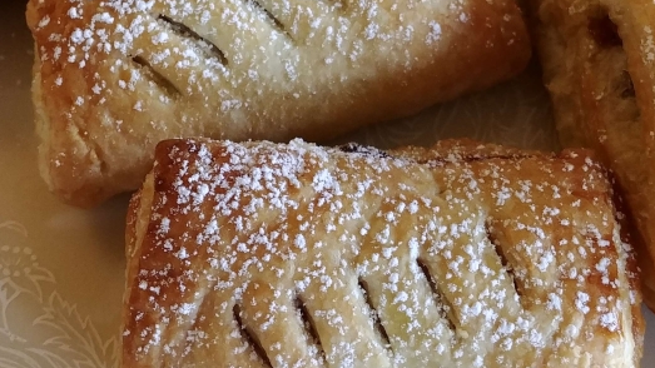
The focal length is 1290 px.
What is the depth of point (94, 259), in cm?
26.7
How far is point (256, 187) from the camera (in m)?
0.236
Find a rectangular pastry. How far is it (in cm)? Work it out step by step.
Position in the image: (375, 259)
Edges: (130, 255), (630, 267)
Size in the image = √((630 − 130)² + (267 − 255)²) = 500 px
Physical size ≈ 9.0 cm
Depth = focal length × physical size / size in the image = 1290 × 9.0 / 500 = 23.2 cm
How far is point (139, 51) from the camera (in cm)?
25.6
